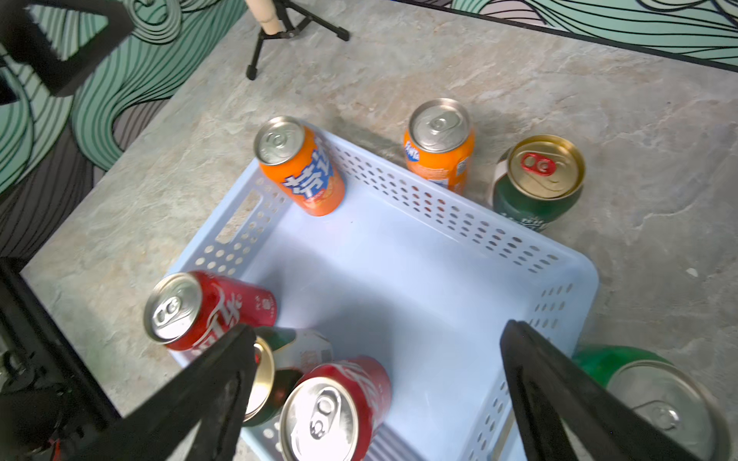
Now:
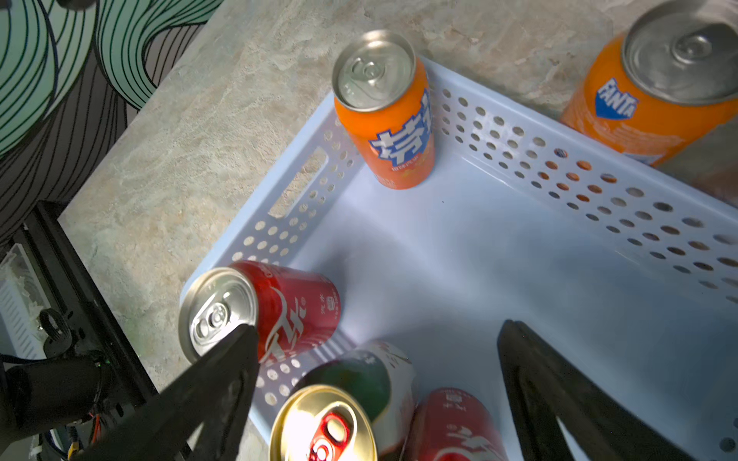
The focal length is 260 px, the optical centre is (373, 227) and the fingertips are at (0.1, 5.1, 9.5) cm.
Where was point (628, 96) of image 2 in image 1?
[414, 149]
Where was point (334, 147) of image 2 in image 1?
[266, 189]
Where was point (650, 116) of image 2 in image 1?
[427, 159]
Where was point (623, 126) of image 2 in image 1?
[418, 165]
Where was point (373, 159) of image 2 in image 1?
[292, 195]
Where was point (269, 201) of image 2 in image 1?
[215, 230]
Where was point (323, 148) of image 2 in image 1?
[257, 190]
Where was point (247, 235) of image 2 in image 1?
[198, 257]
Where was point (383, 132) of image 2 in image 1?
[289, 177]
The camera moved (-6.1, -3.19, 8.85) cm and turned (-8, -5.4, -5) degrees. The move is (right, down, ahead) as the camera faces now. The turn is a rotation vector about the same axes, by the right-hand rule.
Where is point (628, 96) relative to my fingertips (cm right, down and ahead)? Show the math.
Match in image 1: (414, 149)
Lens distortion: small
With the camera's turn undone = (414, 149) rotated by (8, 5.4, 5) degrees = (451, 111)
Shift in x = 451 - 628 = -177 px
Pixels from centre = 451 - 373 = 78 px
Depth = (focal length × move right - pixels from centre × move ahead) / shift = (260 × (-6.1) - 78 × 8.85) / (-177) = (-1586 - 690.3) / (-177) = -2276.3 / (-177) = 12.9 cm
Right of the camera ≈ 12.7 cm
Down from the camera ≈ -6.1 cm
Offset = (right, down, depth) - fingertips = (12.7, -6.1, 12.9) - (0.1, 5.1, 9.5) = (12.6, -11.2, 3.4) cm
Is that point where the fingertips would close? no
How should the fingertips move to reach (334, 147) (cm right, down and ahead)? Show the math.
Match in image 1: (266, 189)
Lens distortion: small
With the camera's turn undone = (266, 189) rotated by (8, 5.4, 5) degrees = (296, 145)
Shift in x = 296 - 334 = -38 px
Pixels from centre = 296 - 373 = -77 px
Depth = (focal length × move right - pixels from centre × move ahead) / shift = (260 × (-6.1) - (-77) × 8.85) / (-38) = (-1586 - (-681.45)) / (-38) = -904.55 / (-38) = 23.8 cm
Right of the camera ≈ -3.6 cm
Down from the camera ≈ -6.9 cm
Offset = (right, down, depth) - fingertips = (-3.6, -6.9, 23.8) - (0.1, 5.1, 9.5) = (-3.7, -12.0, 14.3) cm
Is that point where the fingertips would close? no
